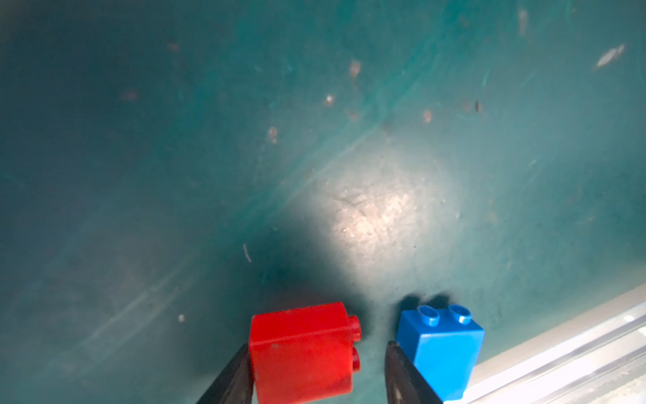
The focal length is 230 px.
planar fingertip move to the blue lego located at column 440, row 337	right: 53 mm, up: 1 mm
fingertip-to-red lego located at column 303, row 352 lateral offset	left: 5 mm
